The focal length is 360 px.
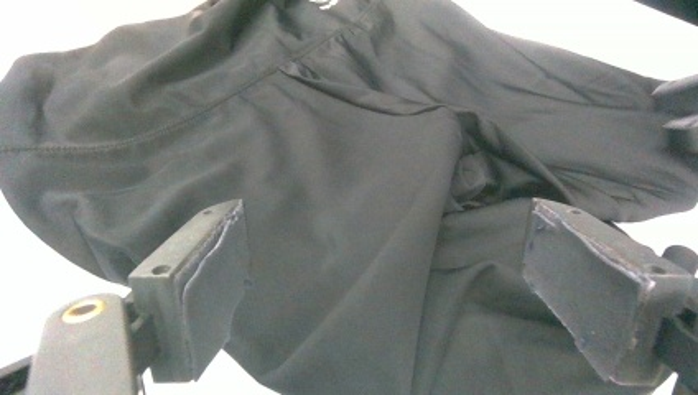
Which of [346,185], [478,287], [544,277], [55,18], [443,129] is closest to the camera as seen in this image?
[544,277]

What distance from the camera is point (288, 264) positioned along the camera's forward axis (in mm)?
169

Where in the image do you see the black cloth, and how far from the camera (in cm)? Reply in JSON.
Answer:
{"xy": [354, 165], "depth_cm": 20.9}

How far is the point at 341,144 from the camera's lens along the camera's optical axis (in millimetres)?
218

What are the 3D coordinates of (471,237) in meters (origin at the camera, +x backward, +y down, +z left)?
(-0.186, 0.021, -0.064)

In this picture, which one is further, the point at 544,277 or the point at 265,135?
the point at 265,135

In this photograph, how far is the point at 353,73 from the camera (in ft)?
0.85

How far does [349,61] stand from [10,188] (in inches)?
8.47

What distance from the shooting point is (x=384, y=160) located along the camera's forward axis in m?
0.21

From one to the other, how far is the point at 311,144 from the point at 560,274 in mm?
161

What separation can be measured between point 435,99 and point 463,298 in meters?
0.14

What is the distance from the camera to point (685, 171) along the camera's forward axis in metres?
0.23

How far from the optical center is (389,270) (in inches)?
6.78

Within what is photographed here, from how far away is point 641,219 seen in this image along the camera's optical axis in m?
0.21

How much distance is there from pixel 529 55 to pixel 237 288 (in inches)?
12.18

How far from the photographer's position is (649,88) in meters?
0.29

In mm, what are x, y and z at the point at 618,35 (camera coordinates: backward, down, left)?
(-336, -154, -255)

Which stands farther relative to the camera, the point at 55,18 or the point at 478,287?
the point at 55,18
